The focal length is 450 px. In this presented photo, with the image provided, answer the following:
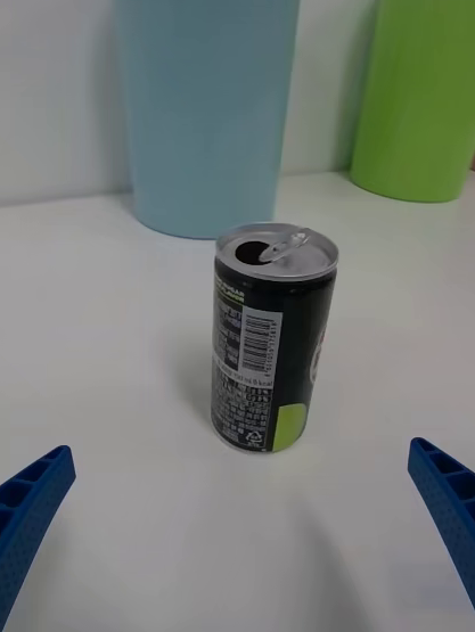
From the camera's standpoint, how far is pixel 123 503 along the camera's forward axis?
19.7cm

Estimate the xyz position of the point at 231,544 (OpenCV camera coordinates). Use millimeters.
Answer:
(-2, 95, 183)

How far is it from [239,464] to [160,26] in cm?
32.0

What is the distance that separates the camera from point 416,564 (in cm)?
17.8

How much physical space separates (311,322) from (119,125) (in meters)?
0.41

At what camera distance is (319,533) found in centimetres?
18.8

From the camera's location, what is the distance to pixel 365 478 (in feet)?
0.69

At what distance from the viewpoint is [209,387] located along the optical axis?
0.856 ft

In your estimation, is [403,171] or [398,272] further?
[403,171]

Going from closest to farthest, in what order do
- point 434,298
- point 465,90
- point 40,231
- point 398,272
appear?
point 434,298, point 398,272, point 40,231, point 465,90

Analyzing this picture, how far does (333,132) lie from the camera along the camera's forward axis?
24.17 inches

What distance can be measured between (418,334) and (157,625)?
24.2cm

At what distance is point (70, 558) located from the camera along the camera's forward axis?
0.578 ft

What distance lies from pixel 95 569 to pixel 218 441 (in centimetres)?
8.0

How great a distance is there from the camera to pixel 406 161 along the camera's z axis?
538 mm

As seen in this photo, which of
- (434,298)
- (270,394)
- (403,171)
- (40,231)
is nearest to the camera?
(270,394)

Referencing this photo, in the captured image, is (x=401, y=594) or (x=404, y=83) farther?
(x=404, y=83)

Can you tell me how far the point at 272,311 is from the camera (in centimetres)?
17.8

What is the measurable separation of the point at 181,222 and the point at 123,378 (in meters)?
0.21

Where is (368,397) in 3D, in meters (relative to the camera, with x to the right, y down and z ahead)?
(0.076, 0.048, 0.257)

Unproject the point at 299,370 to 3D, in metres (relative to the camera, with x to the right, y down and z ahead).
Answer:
(0.027, 0.024, 0.199)

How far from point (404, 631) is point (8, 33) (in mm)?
528

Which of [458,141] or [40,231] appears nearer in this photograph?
[40,231]
